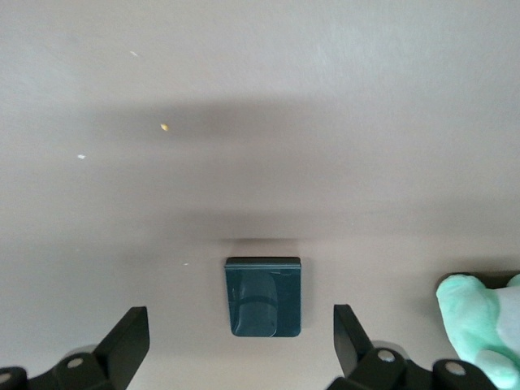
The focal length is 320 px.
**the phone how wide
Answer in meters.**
Roughly 0.068 m.

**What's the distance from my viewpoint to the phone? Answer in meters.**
I'd say 0.291 m.

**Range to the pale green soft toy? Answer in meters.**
The depth is 0.235 m.

